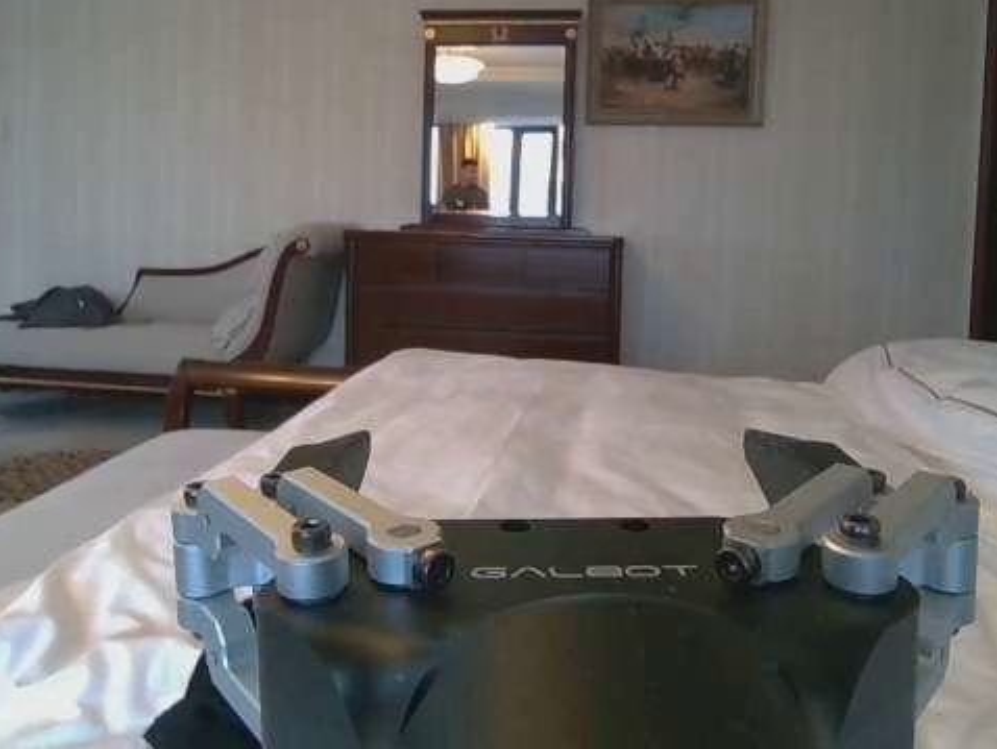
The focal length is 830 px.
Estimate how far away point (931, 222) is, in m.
3.447
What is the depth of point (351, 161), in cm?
371.3
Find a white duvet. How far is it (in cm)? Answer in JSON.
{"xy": [67, 656], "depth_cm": 62.0}
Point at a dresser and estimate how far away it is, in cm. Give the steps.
Position in the image: (434, 288)
Endpoints: (349, 296), (620, 296)
Apparent span = 620 - 349 = 271 px
True span: about 108.3 cm
Depth = focal length * true span / apparent span = 830 * 108.3 / 271 = 331.7 cm
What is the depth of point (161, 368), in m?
3.156
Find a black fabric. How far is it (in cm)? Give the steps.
Position in the image: (63, 305)
Endpoints: (11, 306), (115, 306)
Apparent span = 115 - 11 = 104 px
True span: about 44.1 cm
Depth = focal length * true span / apparent span = 830 * 44.1 / 104 = 352.0 cm
